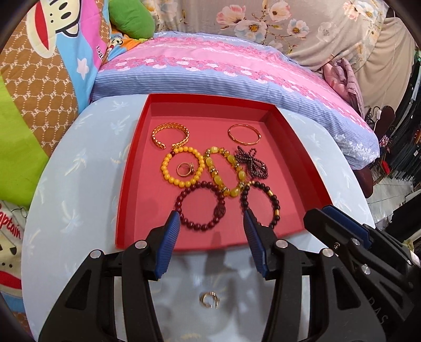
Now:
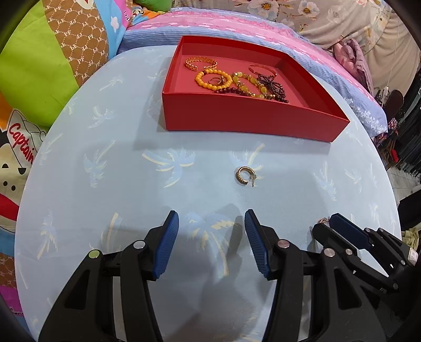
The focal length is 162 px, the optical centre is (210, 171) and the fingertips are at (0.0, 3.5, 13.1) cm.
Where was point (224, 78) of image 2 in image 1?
[196, 161]
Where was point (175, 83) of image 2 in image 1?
[139, 174]
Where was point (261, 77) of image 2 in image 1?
[240, 154]
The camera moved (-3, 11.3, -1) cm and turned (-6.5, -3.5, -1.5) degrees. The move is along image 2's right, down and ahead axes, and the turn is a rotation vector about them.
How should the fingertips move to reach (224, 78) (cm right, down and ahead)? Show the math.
Match in image 1: (196, 161)
Lens distortion: too large to triangulate
Depth: about 24.0 cm
Right of the camera: about 2.4 cm
Down from the camera: about -15.6 cm
Offset = (right, down, depth) - fingertips = (2.4, -15.6, 24.0) - (0.0, 3.5, 13.1) = (2.4, -19.1, 10.9) cm
If I closed now, would that point be between the fingertips? no
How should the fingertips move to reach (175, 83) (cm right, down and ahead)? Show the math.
Match in image 1: (139, 174)
Lens distortion: too large to triangulate
Depth: about 20.9 cm
Right of the camera: about -5.1 cm
Down from the camera: about -12.8 cm
Offset = (right, down, depth) - fingertips = (-5.1, -12.8, 20.9) - (0.0, 3.5, 13.1) = (-5.1, -16.3, 7.8) cm
If I closed now, would that point be between the fingertips? no
